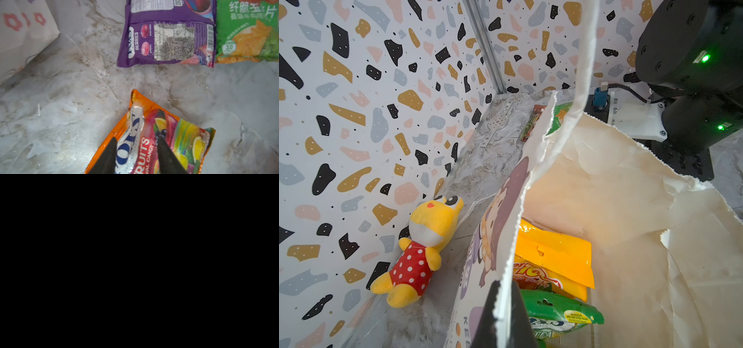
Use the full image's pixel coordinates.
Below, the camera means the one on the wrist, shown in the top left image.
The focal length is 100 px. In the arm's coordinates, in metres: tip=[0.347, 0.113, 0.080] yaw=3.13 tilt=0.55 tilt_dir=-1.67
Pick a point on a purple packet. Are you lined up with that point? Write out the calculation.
Purple packet: at (166, 37)
Spot straight below the gripper: (135, 133)
Error right in the image ≈ 0.045 m
Error up in the image ≈ 0.120 m
Image right, in the arm's axes = (cos(yaw), sin(yaw)) = (cos(3.13), sin(3.13)) = (-1.000, 0.012)
Image up, in the arm's axes = (-sin(yaw), cos(yaw)) = (-0.012, -1.000)
Move = error right × image right + error up × image up = 0.045 × (-1.000, 0.012) + 0.120 × (-0.012, -1.000) = (-0.046, -0.119) m
Target = tip + move = (0.347, 0.113) + (-0.046, -0.119) = (0.301, -0.006) m
Length of the move = √((-0.046)² + (-0.119)²) = 0.128 m
Lined up (within 0.02 m)? 0.128 ≥ 0.02, so no
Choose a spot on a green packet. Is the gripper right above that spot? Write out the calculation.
Green packet: at (247, 30)
Spot straight below the gripper: (135, 133)
Error right in the image ≈ 0.173 m
Error up in the image ≈ 0.135 m
Image right, in the arm's axes = (cos(yaw), sin(yaw)) = (cos(3.13), sin(3.13)) = (-1.000, 0.012)
Image up, in the arm's axes = (-sin(yaw), cos(yaw)) = (-0.012, -1.000)
Move = error right × image right + error up × image up = 0.173 × (-1.000, 0.012) + 0.135 × (-0.012, -1.000) = (-0.175, -0.133) m
Target = tip + move = (0.347, 0.113) + (-0.175, -0.133) = (0.172, -0.020) m
Length of the move = √((-0.175)² + (-0.133)²) = 0.220 m
Lined up (within 0.02 m)? 0.220 ≥ 0.02, so no
